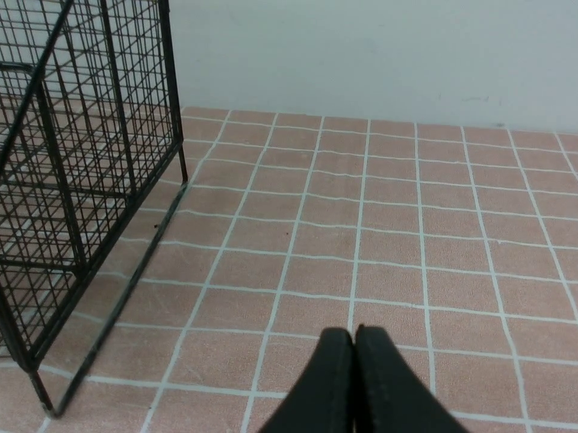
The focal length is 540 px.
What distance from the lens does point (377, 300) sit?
36.5 centimetres

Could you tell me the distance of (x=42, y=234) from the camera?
15.65 inches

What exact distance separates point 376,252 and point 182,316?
150mm

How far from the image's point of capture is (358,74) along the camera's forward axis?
1.889 ft

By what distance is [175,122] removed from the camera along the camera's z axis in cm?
45.1

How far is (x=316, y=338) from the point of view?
1.103ft

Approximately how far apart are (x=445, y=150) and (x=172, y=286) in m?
0.313

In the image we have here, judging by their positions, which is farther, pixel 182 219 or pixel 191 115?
pixel 191 115

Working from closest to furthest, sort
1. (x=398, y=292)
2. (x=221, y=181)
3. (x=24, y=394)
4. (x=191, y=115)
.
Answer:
(x=24, y=394)
(x=398, y=292)
(x=221, y=181)
(x=191, y=115)

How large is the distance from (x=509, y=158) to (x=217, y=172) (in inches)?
11.31

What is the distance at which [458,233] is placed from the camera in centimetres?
42.9

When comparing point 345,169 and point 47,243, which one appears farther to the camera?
point 345,169

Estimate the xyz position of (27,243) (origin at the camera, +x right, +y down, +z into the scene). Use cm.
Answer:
(-17.6, 1.9, 38.2)

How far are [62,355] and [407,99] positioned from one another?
42.1cm

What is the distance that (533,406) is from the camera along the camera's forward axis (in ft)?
0.278

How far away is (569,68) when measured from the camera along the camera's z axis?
0.543m

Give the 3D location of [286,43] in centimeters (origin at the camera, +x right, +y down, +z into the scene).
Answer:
(-0.2, -17.8, 56.7)

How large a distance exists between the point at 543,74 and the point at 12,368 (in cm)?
53.0

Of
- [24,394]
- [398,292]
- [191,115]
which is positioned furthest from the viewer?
[191,115]

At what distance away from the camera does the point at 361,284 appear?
0.378m

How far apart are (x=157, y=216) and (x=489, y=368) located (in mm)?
271

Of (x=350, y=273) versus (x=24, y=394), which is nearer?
(x=24, y=394)

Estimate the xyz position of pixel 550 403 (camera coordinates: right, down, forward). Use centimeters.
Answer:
(4.1, 2.9, 8.3)
